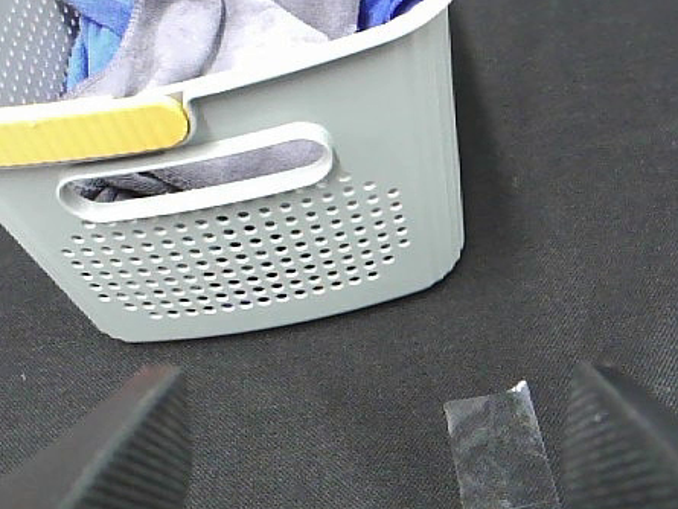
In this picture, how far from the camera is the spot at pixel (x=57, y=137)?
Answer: 30.8 cm
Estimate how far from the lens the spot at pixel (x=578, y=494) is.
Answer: 11.5 cm
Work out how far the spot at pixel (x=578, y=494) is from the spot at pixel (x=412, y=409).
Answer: 29.0 cm
